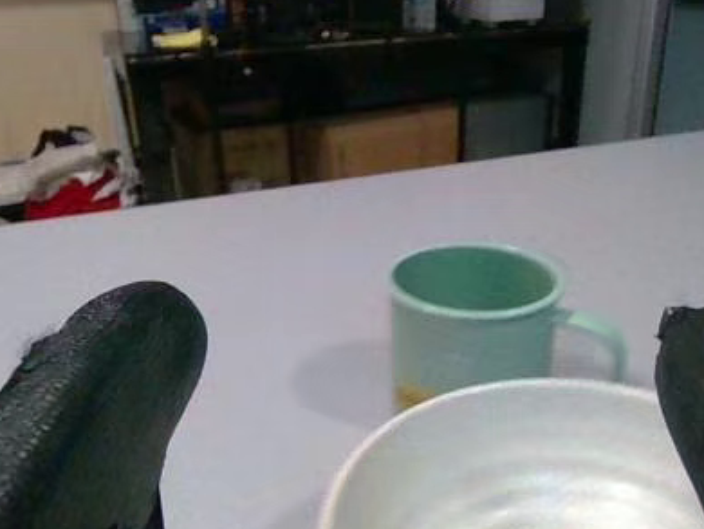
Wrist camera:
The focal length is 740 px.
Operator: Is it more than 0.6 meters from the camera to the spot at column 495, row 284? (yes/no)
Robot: No.
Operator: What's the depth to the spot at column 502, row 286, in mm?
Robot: Around 387 millimeters.
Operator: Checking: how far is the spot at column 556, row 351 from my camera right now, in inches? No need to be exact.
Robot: Around 17 inches.
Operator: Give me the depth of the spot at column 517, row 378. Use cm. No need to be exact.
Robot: Around 34 centimeters.
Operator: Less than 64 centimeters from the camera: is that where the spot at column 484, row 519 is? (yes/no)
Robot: Yes.
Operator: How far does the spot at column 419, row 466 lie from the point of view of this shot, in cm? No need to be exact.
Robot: Around 28 centimeters.
